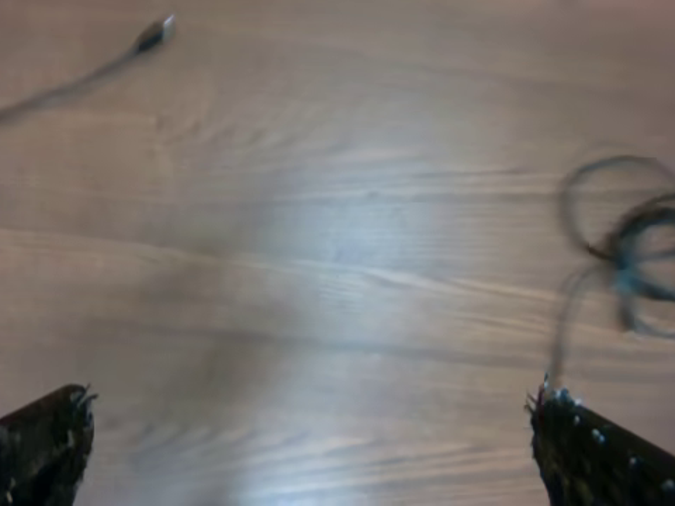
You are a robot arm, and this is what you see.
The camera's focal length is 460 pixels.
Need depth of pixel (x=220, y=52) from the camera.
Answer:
It's about 438 mm away.
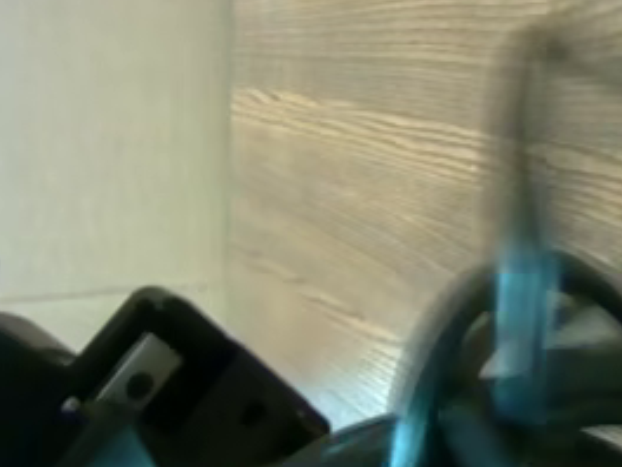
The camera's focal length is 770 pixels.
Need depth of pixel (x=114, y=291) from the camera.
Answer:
It's about 855 mm away.
